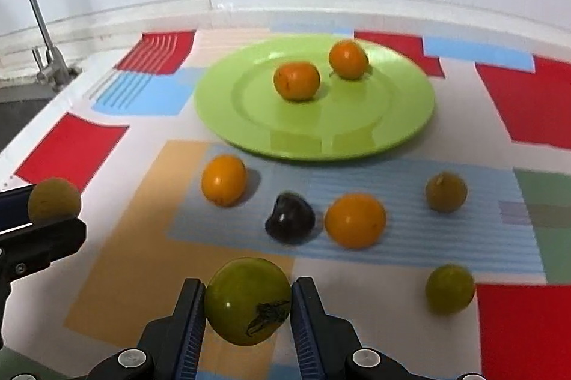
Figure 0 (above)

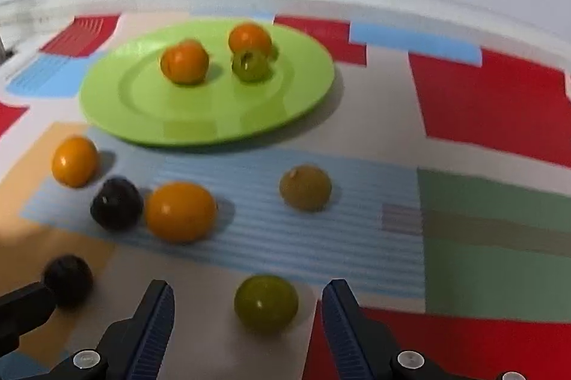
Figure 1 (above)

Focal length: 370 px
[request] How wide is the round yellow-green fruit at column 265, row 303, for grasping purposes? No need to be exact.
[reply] ~3 cm
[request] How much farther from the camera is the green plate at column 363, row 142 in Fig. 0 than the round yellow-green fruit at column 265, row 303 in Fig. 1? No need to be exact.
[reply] 11 cm
